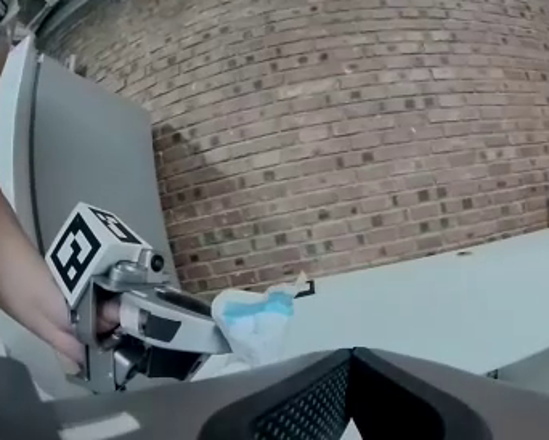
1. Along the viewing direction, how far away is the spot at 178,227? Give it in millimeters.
roughly 1018 mm
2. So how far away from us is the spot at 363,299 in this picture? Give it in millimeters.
roughly 590 mm
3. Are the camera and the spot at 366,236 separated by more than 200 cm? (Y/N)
N
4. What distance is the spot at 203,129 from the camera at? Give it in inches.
roughly 38.0 in
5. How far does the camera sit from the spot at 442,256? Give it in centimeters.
roughly 72.1 cm
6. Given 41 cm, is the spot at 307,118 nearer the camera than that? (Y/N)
N
